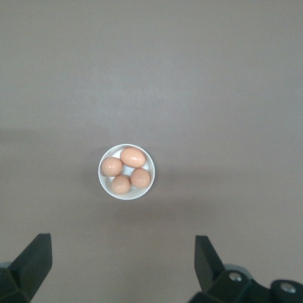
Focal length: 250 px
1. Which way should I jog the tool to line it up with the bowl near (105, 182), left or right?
left
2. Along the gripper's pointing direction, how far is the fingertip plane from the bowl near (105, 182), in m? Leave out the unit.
0.363
